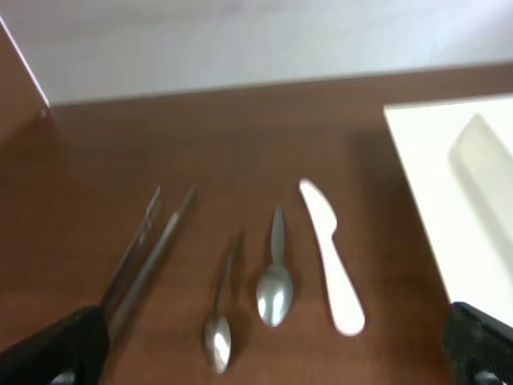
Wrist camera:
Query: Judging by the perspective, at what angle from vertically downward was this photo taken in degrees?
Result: roughly 51°
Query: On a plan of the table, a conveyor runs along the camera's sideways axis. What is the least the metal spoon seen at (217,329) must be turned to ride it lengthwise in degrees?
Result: roughly 87°
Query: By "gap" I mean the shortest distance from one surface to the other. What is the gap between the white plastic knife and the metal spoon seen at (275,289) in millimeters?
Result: roughly 25 millimetres
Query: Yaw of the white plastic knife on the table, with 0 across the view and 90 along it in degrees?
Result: roughly 86°
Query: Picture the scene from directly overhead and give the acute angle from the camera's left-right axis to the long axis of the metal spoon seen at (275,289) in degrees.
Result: roughly 80°
